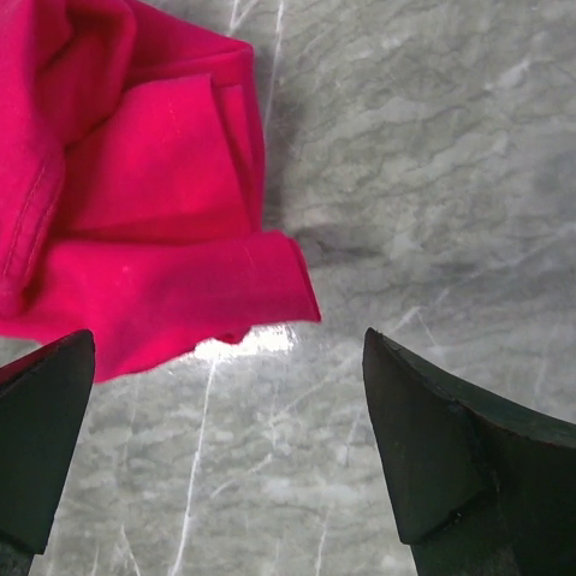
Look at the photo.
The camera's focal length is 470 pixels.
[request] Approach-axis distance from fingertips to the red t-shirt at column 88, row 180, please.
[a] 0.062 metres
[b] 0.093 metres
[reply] a
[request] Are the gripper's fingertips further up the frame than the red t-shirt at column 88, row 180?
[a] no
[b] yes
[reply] a
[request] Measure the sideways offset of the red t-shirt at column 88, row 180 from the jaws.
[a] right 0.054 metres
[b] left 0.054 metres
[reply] b
